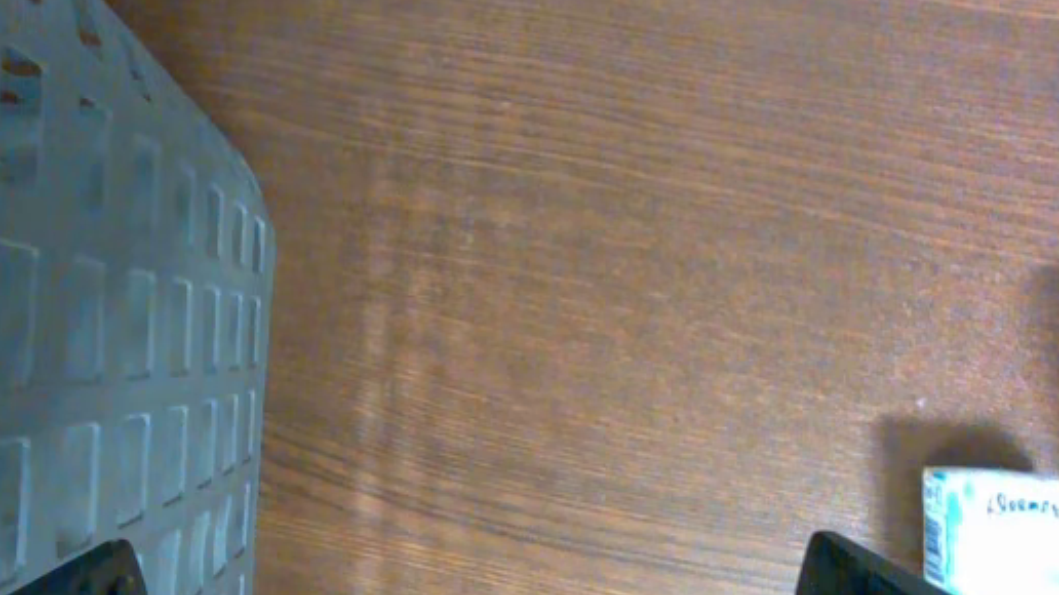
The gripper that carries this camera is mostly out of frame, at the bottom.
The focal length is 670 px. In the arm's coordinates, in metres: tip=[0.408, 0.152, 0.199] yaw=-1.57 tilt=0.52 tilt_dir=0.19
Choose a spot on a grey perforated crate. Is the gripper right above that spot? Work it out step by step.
Grey perforated crate: pixel (3, 319)
Spot straight below the gripper: (522, 436)
Gap right in the image ≈ -0.085 m
Gap up in the image ≈ 0.037 m
Image right, in the arm's axes = (cos(yaw), sin(yaw)) = (cos(-1.57), sin(-1.57)) = (0.001, -1.000)
Image up, in the arm's axes = (-sin(yaw), cos(yaw)) = (1.000, 0.001)
Move = gap right · image right + gap up · image up = -0.085 · (0.001, -1.000) + 0.037 · (1.000, 0.001) = (0.037, 0.085) m
Target = tip + move = (0.408, 0.152) + (0.037, 0.085) = (0.445, 0.237) m
Distance to move = √(0.037² + 0.085²) = 0.093 m
Lined up (within 0.02 m)? 0.093 ≥ 0.02, so no
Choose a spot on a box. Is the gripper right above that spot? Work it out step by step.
Box: pixel (1012, 552)
Spot straight below the gripper: (522, 436)
Gap right in the image ≈ 0.189 m
Gap up in the image ≈ -0.038 m
Image right, in the arm's axes = (cos(yaw), sin(yaw)) = (cos(-1.57), sin(-1.57)) = (0.001, -1.000)
Image up, in the arm's axes = (-sin(yaw), cos(yaw)) = (1.000, 0.001)
Move = gap right · image right + gap up · image up = 0.189 · (0.001, -1.000) + (-0.038) · (1.000, 0.001) = (-0.038, -0.189) m
Target = tip + move = (0.408, 0.152) + (-0.038, -0.189) = (0.370, -0.037) m
Distance to move = √((-0.038)² + (-0.189)²) = 0.193 m
Lined up (within 0.02 m)? 0.193 ≥ 0.02, so no
